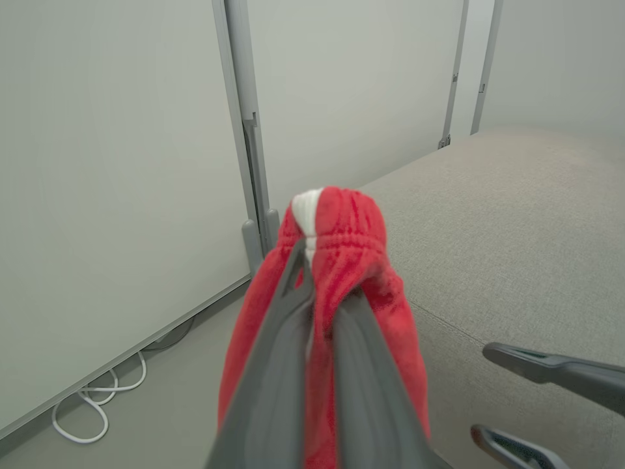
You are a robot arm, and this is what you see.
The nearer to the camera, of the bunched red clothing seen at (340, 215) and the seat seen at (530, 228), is the bunched red clothing.
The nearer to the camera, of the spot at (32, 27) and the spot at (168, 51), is the spot at (32, 27).
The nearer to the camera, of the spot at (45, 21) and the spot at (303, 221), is the spot at (303, 221).
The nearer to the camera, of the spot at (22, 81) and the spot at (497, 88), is the spot at (22, 81).
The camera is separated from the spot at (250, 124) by 73.1 centimetres.
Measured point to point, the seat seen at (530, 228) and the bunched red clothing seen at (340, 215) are 53.1 centimetres apart.
